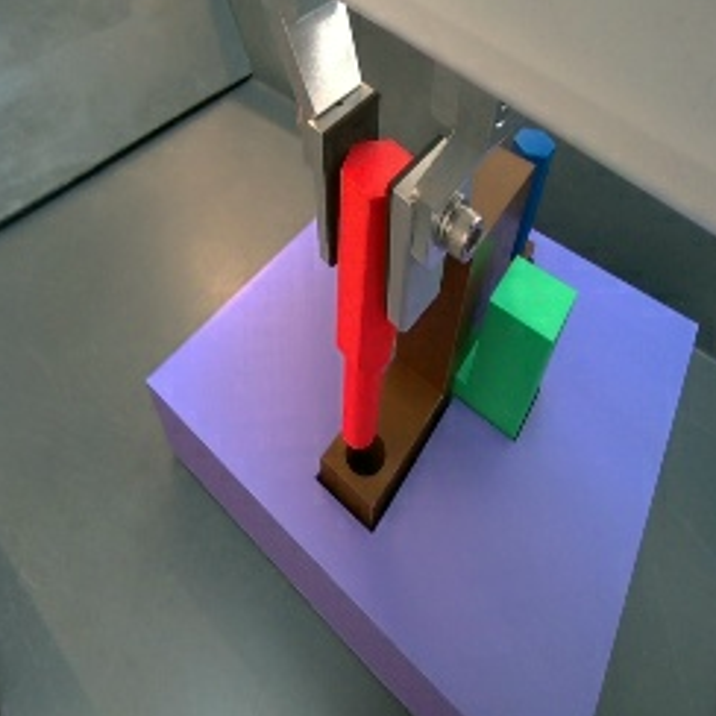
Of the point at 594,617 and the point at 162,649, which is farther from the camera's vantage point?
the point at 162,649

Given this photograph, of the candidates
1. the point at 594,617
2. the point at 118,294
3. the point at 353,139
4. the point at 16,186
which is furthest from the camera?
the point at 16,186

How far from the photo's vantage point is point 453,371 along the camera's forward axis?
0.751ft

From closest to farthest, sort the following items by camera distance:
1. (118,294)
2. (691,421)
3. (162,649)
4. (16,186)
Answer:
1. (162,649)
2. (691,421)
3. (118,294)
4. (16,186)

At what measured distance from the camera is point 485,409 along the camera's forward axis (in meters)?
0.23

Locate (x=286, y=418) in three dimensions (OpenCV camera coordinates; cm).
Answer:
(-3.7, 2.3, 23.3)

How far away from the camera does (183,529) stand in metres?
0.26

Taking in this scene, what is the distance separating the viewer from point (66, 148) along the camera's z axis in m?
0.40

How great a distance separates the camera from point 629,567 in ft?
0.66

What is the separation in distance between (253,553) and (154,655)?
60 millimetres

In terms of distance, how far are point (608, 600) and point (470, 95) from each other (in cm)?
17.2

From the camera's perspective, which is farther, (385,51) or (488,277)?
(385,51)

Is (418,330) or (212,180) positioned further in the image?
(212,180)

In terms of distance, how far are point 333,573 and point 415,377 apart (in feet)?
0.28

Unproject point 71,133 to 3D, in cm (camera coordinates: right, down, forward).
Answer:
(-25.7, -15.2, 40.6)

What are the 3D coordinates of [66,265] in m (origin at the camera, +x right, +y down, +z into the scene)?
(-0.231, -0.055, 0.357)

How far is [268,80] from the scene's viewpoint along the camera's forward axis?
20.13 inches

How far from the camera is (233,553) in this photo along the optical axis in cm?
25.1

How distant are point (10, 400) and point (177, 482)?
126 millimetres

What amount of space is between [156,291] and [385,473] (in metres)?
0.23

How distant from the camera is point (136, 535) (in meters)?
0.25

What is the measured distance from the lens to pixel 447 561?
0.20 m

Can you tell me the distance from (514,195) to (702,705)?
0.21 meters
